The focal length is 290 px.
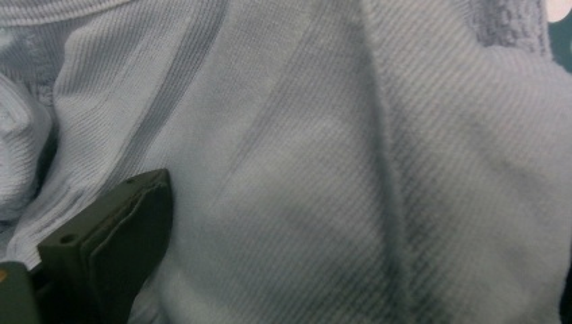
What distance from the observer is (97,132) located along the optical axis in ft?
0.367

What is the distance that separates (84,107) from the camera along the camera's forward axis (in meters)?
0.113

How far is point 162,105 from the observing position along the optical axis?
0.105m

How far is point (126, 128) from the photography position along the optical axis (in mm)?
108

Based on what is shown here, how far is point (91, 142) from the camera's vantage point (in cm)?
11.2

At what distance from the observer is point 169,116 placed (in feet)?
0.351

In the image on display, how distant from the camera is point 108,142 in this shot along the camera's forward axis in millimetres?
110

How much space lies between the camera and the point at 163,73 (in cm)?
10.0

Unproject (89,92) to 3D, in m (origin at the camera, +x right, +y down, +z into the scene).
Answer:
(-0.076, -0.027, 0.112)

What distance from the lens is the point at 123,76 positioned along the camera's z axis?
10.8 centimetres
